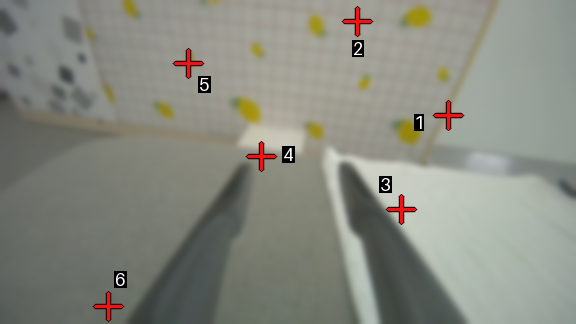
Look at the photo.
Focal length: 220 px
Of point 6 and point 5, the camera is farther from point 5.
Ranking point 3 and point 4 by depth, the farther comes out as point 4.
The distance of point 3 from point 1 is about 36 inches.
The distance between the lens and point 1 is 36 inches.
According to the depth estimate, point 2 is 25 inches from the camera.
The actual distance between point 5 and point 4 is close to 25 inches.
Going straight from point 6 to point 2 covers 31 inches.
